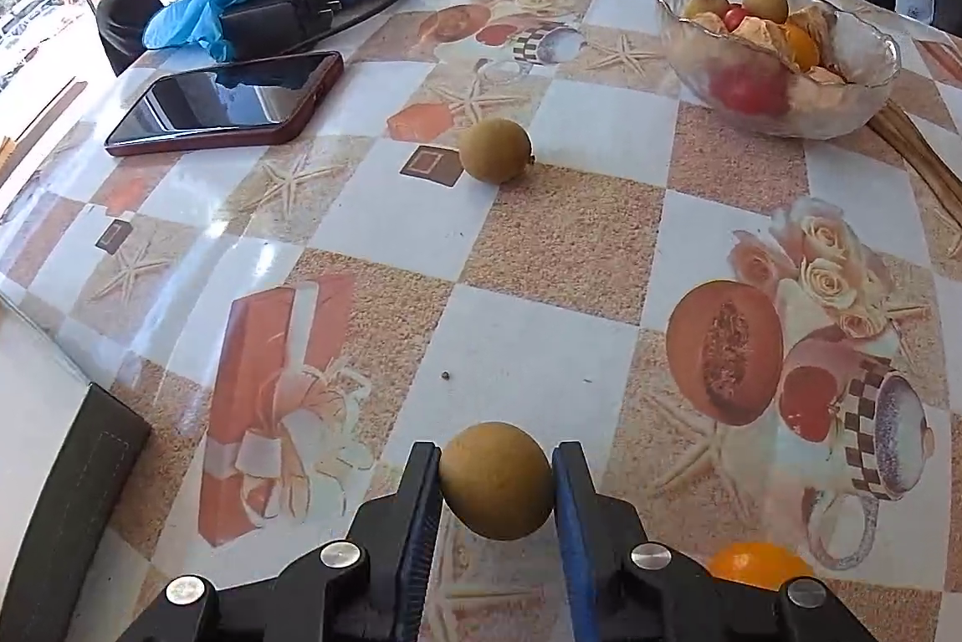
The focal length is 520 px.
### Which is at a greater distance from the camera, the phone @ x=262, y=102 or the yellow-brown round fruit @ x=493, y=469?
The phone

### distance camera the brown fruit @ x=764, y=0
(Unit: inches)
7.7in

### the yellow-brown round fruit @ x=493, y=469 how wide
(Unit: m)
0.025m

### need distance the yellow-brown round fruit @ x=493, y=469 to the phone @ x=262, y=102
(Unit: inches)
9.4in

